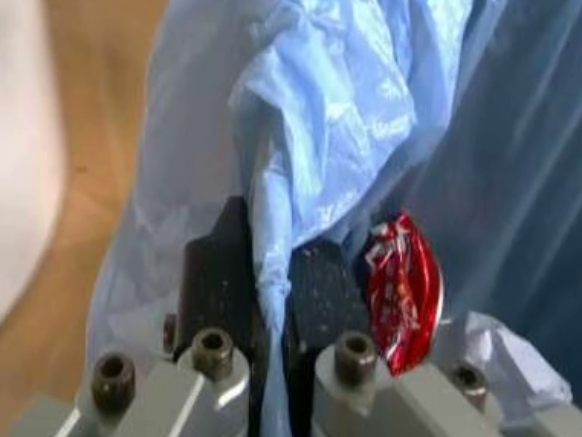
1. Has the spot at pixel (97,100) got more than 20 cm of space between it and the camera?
Yes.
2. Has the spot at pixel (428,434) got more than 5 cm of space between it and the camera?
Yes.
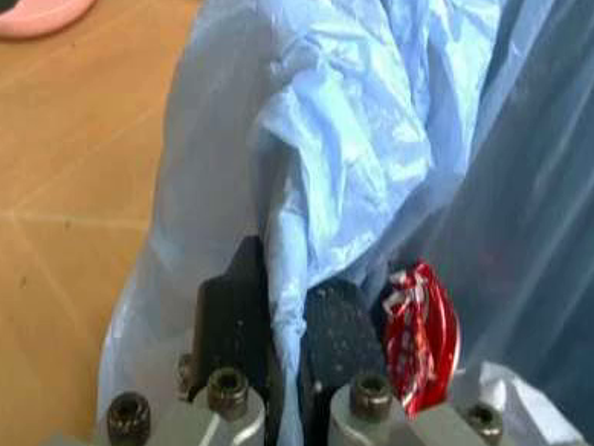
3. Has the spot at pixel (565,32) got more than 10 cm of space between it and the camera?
Yes.
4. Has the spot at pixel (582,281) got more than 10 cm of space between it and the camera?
Yes.
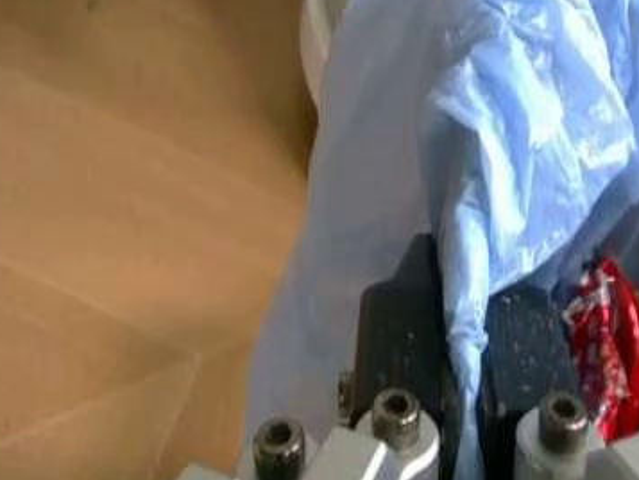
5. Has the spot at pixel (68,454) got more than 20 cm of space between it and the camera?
Yes.
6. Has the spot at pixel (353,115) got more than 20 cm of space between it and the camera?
No.
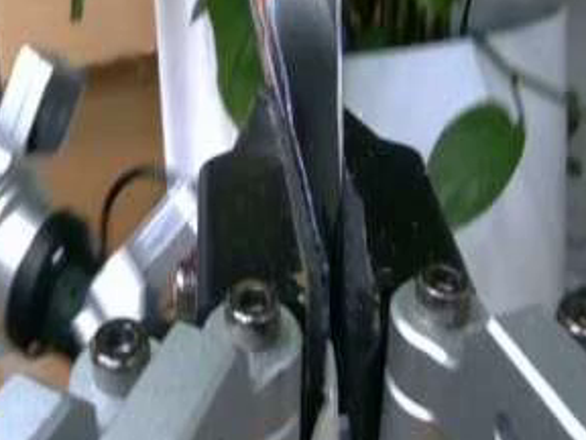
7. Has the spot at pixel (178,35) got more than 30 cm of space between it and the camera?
Yes.
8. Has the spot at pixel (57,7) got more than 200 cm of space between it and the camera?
No.
